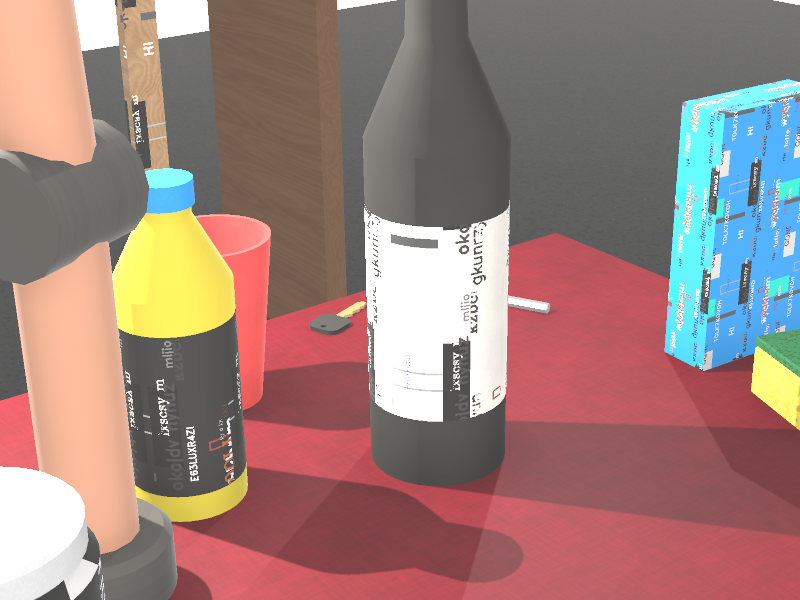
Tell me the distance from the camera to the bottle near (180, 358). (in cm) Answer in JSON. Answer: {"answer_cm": 66.4}
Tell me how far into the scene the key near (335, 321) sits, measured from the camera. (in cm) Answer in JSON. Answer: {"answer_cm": 92.0}
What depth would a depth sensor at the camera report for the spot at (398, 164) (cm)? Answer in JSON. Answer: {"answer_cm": 66.2}
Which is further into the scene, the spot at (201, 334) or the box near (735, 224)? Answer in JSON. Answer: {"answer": "box near (735, 224)"}
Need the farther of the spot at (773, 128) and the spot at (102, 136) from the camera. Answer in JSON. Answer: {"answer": "spot at (773, 128)"}
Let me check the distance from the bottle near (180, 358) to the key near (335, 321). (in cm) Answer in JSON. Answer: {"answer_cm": 26.4}
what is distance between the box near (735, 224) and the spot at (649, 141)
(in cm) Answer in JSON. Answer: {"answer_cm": 340.7}
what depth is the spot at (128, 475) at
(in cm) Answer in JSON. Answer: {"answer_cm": 61.4}
